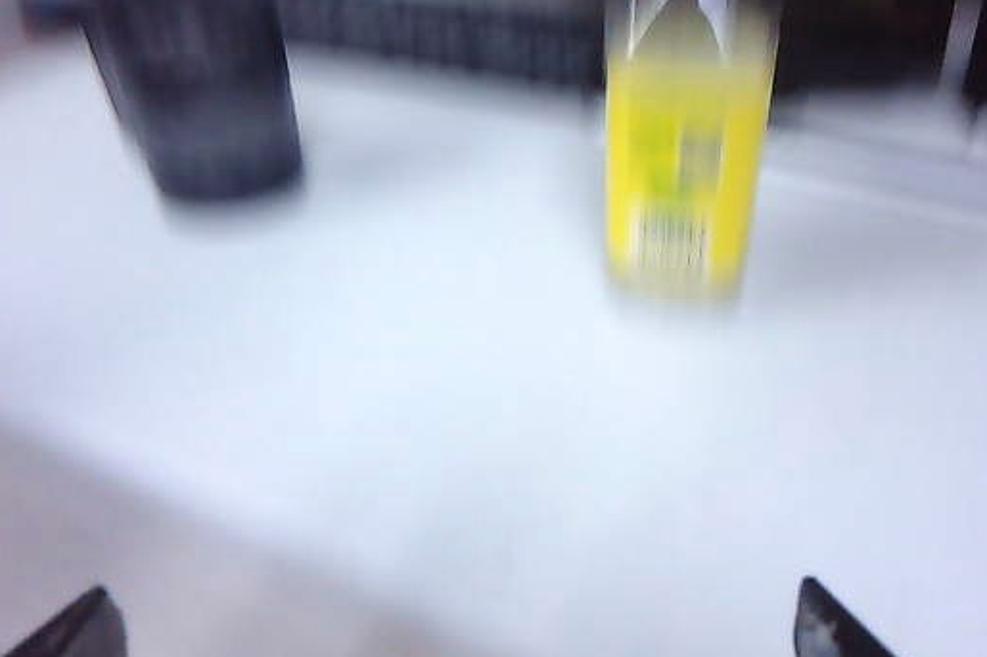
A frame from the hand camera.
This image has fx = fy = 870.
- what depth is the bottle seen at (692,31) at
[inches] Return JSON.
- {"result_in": 11.3}
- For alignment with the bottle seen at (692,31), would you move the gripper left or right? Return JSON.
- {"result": "right"}
